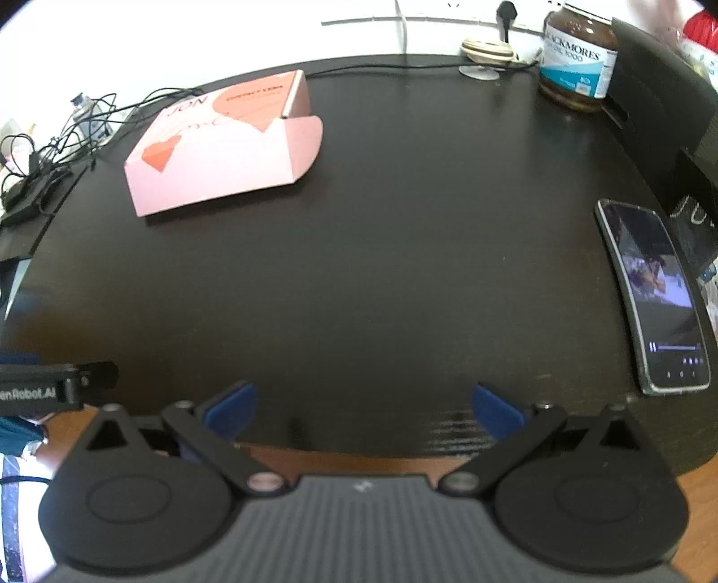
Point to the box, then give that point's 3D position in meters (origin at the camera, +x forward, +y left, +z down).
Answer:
[224,148], at (0.239, 0.116, -0.133)

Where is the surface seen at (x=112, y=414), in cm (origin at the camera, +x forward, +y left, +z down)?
(6.8, 6.8, 2.9)

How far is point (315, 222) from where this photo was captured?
0.798ft

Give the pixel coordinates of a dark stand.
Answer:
(660, 103)

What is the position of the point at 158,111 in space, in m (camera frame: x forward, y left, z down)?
(0.434, 0.364, -0.347)

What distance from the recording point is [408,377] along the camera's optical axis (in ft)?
0.596

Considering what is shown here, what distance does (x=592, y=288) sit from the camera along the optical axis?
0.195 metres

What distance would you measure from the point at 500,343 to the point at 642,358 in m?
0.101

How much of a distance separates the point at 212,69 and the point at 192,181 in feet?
1.325

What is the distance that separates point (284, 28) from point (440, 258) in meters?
0.500

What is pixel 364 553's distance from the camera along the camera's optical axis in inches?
1.50

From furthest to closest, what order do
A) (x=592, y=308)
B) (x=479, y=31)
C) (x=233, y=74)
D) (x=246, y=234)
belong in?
(x=233, y=74) → (x=479, y=31) → (x=246, y=234) → (x=592, y=308)

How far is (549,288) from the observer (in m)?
0.199

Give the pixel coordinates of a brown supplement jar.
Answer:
(576, 58)

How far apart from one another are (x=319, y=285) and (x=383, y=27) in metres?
0.475

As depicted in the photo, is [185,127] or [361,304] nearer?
[361,304]

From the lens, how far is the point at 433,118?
30.5 centimetres

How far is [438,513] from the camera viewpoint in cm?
4.6

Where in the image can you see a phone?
(652, 295)

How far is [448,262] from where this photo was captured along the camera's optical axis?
0.706 ft
